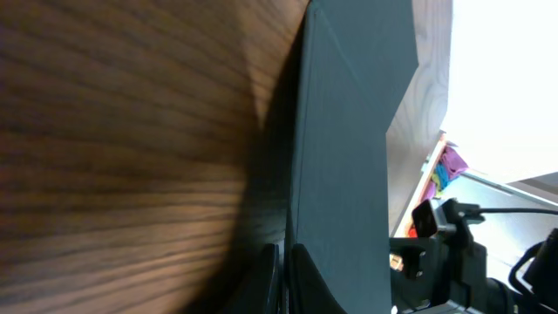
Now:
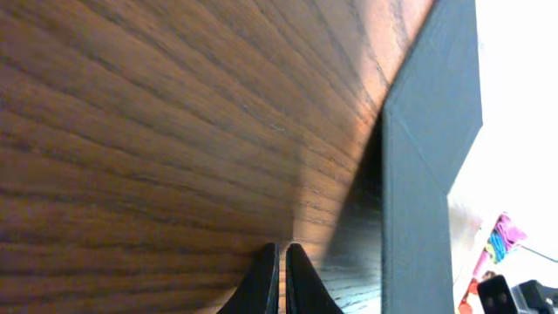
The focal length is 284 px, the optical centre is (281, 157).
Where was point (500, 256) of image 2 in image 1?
[443, 184]
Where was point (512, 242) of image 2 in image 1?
[454, 171]
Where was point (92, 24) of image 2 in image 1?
out of view
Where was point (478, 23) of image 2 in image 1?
out of view
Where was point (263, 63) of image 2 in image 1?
out of view
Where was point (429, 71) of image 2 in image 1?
out of view
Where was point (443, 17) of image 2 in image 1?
out of view
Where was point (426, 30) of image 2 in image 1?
out of view
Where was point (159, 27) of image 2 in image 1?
out of view
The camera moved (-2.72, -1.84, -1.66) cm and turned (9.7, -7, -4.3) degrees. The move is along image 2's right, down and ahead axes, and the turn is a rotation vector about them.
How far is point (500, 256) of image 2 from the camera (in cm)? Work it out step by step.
Match in image 1: (443, 184)
Lens distortion: small
Corrected for the turn = (443, 184) rotated by (-9.7, 7, 4.3) degrees = (495, 254)
Disparity in x = 495 − 500 = -5 px, too small to triangulate
Estimated depth ≈ 111.3 cm
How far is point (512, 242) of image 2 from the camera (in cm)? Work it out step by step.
Match in image 1: (454, 171)
Lens distortion: small
Corrected for the turn = (454, 171) rotated by (-9.7, 7, 4.3) degrees = (508, 240)
Disparity in x = 508 − 512 = -4 px, too small to triangulate
Estimated depth ≈ 110.0 cm
